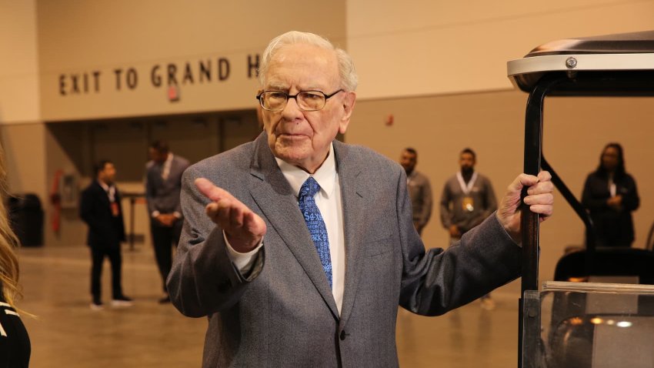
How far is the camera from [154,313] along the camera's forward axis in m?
9.00

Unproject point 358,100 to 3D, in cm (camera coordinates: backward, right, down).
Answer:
(-1234, 48, -126)

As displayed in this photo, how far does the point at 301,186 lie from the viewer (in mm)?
2475

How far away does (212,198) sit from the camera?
6.35ft

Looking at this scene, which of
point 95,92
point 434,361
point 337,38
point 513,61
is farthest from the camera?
point 95,92

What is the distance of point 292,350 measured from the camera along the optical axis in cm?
229

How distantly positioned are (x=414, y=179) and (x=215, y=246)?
7.91 m

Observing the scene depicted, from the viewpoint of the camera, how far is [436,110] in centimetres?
1168

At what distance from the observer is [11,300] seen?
195 cm

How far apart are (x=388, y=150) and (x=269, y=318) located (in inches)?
397

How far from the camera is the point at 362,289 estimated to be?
241 centimetres

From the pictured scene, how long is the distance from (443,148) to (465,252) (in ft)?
30.3

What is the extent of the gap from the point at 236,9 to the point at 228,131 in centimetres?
234

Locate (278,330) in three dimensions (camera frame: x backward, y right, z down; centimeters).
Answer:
(-229, -14, 41)

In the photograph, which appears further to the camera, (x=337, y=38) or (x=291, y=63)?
(x=337, y=38)

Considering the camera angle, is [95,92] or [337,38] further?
[95,92]

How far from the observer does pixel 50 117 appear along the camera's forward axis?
1722cm

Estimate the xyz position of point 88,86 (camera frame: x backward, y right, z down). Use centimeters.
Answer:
(-1653, -482, -197)

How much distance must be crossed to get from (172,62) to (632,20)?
329 inches

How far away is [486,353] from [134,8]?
1122 centimetres

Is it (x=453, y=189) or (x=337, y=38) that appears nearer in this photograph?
(x=453, y=189)

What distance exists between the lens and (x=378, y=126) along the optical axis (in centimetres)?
1232

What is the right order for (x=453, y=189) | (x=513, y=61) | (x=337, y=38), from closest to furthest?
(x=513, y=61) → (x=453, y=189) → (x=337, y=38)
